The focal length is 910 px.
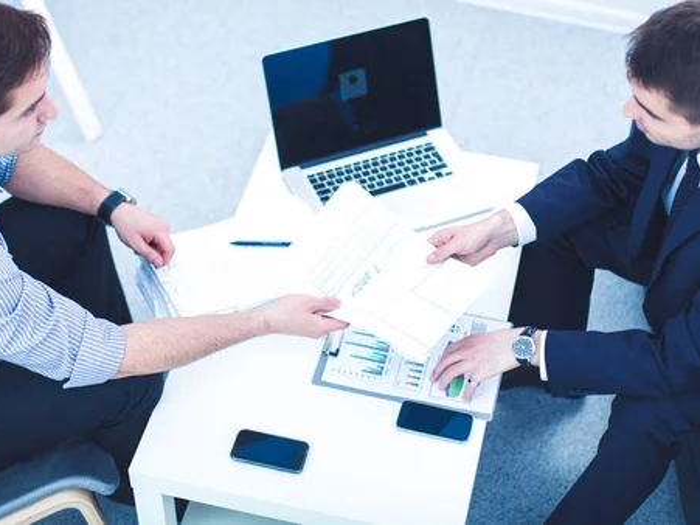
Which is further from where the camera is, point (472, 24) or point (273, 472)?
point (472, 24)

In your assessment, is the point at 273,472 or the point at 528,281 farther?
the point at 528,281

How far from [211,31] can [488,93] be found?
1089mm

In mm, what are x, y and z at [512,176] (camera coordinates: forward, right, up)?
(2123, 382, 202)

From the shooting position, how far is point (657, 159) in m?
1.86

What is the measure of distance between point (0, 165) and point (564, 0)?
232cm

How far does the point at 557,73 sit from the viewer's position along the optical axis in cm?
331

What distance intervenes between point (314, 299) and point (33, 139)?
0.62 metres

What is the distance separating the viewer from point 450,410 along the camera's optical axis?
5.52 feet

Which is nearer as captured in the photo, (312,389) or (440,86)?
(312,389)

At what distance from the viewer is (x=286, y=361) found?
178 cm

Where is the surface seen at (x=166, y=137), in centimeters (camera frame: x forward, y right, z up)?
(310, -63, 43)

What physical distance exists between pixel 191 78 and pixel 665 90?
2.09 metres

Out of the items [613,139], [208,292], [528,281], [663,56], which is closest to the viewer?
[663,56]

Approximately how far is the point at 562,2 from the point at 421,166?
5.62 feet

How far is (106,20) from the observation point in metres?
3.52

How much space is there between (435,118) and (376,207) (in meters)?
0.46

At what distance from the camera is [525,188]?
210cm

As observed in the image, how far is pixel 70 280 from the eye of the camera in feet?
6.81

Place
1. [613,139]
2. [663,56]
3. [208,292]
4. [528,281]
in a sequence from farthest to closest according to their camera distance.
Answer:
[613,139] → [528,281] → [208,292] → [663,56]

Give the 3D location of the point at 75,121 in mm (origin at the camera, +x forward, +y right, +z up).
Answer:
(3076, -935, 478)

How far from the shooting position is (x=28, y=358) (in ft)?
5.23

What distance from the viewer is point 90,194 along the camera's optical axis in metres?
2.06
